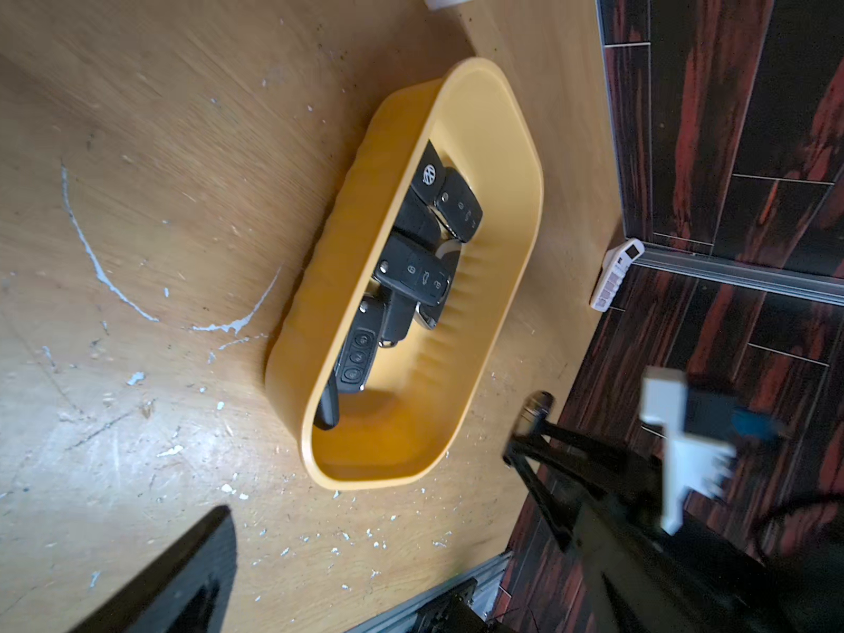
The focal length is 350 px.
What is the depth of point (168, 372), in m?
0.19
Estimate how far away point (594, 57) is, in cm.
44.4
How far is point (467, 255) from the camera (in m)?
0.34
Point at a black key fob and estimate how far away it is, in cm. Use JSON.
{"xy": [427, 183], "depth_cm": 25.8}
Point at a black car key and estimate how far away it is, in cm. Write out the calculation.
Position in the image: (356, 359)
Edges: (346, 393), (375, 297)
Span in pixels = sqrt((375 - 346)^2 + (393 - 297)^2) = 100 px
Physical span ≈ 6.9 cm
Distance = focal length * physical span / span in pixels = 350 * 6.9 / 100 = 24.1 cm
